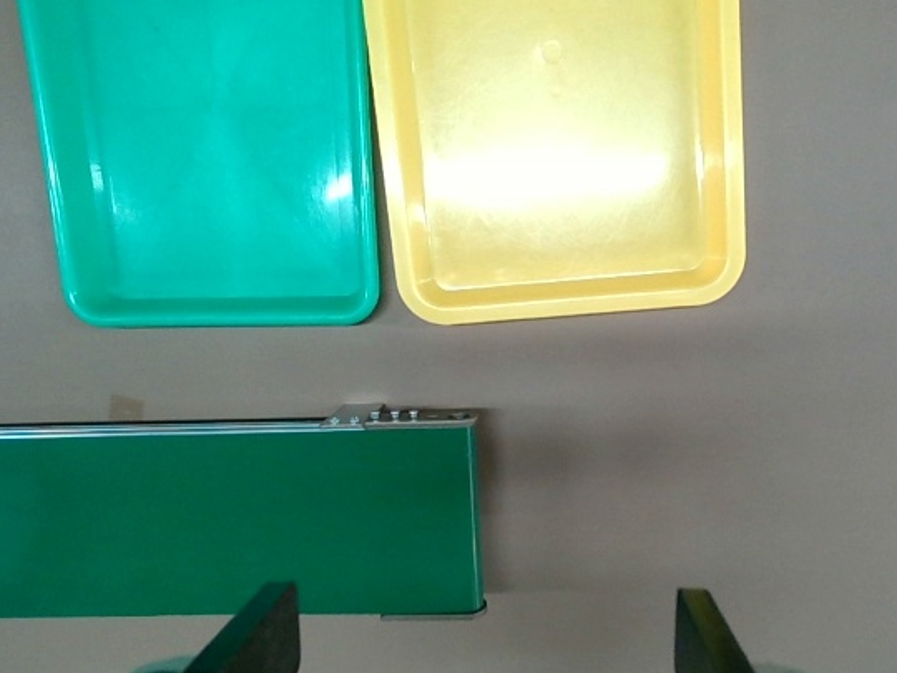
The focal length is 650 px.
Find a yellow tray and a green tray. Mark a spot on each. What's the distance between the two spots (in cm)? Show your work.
Yellow tray: pixel (558, 103), depth ≈ 48.8 cm
Green tray: pixel (201, 95), depth ≈ 49.5 cm
Difference across the image ≈ 27.7 cm
Depth difference = 49.5 − 48.8 = 0.7 cm
Straight-line distance = √(difference across the image² + depth difference²) = √(27.7² + 0.7²) = 27.7 cm
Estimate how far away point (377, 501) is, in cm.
48.0
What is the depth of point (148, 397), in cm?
54.4
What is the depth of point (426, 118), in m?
0.49
